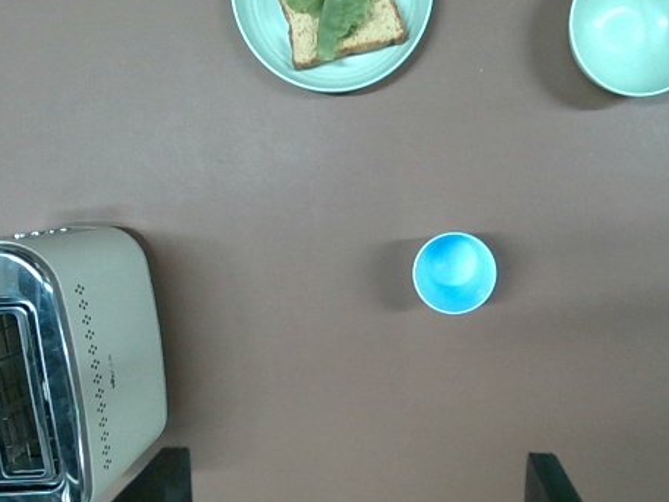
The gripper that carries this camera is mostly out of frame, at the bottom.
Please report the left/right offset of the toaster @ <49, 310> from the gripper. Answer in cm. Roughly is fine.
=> Left: 27cm
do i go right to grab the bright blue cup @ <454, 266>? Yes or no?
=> Yes
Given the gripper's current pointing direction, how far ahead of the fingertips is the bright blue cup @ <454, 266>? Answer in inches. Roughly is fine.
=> 17in
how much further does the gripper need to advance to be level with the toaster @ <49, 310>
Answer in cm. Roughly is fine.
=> 29cm
